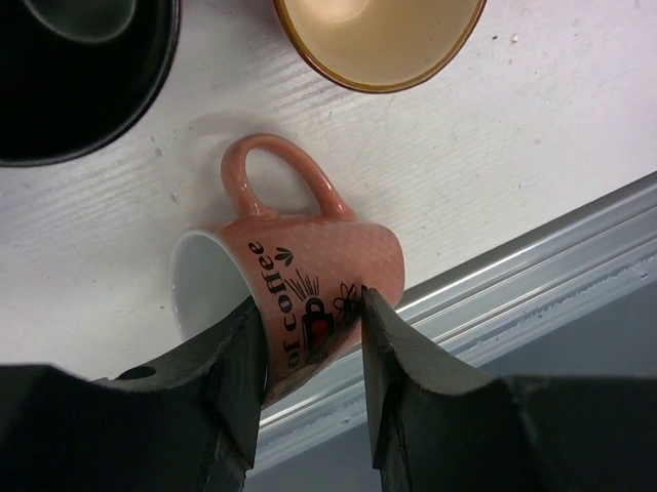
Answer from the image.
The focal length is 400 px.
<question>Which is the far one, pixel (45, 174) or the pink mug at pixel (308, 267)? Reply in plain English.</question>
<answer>Of pixel (45, 174) and the pink mug at pixel (308, 267), the camera is farther from pixel (45, 174).</answer>
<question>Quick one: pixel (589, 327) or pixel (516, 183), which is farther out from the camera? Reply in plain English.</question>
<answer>Of pixel (516, 183) and pixel (589, 327), the one with the larger depth is pixel (589, 327).</answer>
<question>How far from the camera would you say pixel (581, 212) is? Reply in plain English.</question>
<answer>As far as I can tell, pixel (581, 212) is 10 in from the camera.</answer>
